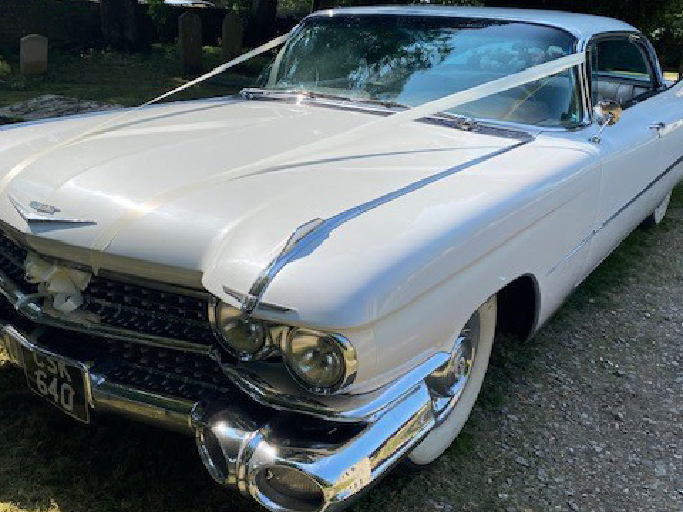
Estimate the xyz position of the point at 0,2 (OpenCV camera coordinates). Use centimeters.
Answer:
(-652, -486, 1314)

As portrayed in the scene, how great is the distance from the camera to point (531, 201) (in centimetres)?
244

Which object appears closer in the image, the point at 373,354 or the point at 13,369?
the point at 373,354

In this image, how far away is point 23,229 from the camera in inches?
82.6

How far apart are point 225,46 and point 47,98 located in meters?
6.29

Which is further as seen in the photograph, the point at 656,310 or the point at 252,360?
the point at 656,310

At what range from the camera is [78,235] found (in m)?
2.02

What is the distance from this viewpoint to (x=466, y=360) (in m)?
2.41

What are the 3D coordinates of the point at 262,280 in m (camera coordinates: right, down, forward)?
(-0.20, 0.06, 1.73)

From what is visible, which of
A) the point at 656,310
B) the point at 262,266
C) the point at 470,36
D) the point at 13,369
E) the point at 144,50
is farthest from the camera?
the point at 144,50

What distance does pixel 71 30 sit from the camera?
46.8ft

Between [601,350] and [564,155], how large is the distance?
1232mm

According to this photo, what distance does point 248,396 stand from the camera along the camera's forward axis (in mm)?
1918

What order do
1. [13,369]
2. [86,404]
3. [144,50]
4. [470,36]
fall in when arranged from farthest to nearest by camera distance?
[144,50] > [470,36] > [13,369] > [86,404]

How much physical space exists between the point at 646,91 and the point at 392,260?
3.49m

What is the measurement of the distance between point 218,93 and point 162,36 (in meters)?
6.57

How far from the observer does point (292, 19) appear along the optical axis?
1852cm

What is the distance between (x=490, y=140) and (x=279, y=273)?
4.67 feet

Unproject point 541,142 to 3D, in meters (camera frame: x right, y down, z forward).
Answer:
(0.80, -0.45, 2.87)

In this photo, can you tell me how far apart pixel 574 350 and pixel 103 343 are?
234 cm

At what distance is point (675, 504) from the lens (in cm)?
251

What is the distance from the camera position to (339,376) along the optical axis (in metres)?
1.76

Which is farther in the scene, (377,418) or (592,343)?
(592,343)
